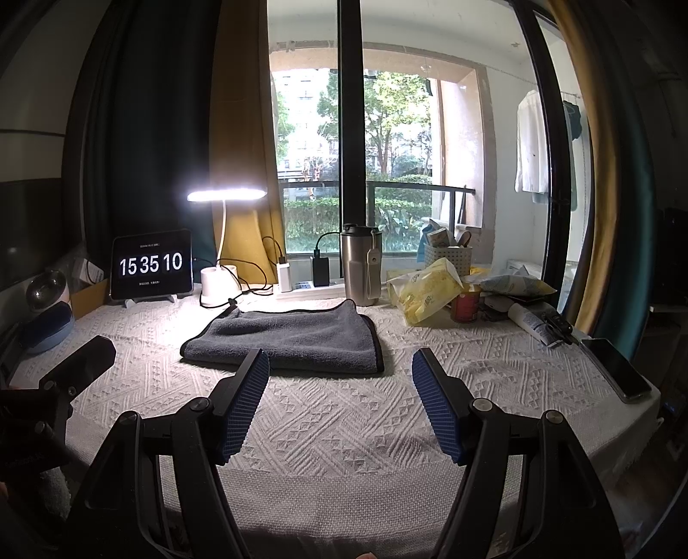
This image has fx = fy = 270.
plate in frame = No.
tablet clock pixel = x=152, y=265
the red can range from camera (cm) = 44
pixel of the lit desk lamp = x=219, y=284
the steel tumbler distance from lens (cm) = 53
